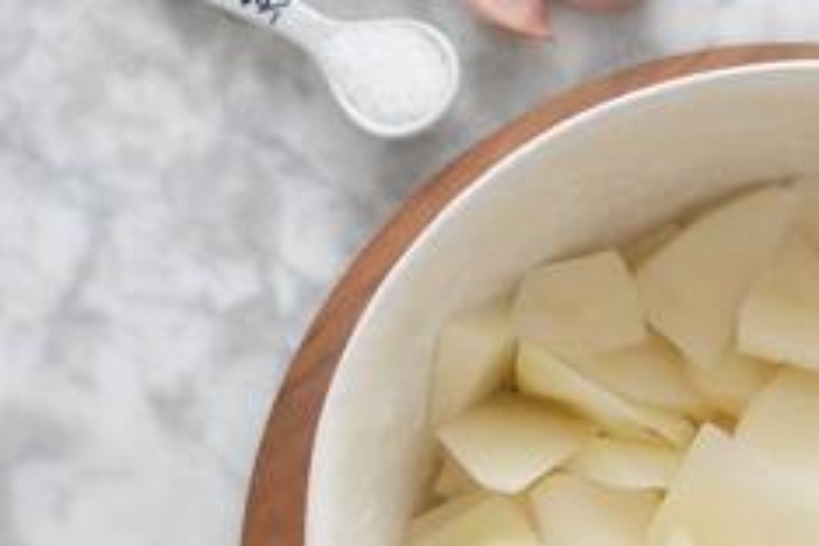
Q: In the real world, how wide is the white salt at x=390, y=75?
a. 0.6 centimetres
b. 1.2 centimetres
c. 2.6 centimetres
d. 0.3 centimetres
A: c.
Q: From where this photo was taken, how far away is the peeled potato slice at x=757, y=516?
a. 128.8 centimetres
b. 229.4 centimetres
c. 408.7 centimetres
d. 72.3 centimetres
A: d.
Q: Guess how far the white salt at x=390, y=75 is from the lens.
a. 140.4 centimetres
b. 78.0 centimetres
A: b.
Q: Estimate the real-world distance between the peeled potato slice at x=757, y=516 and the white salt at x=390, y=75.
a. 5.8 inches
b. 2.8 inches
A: a.
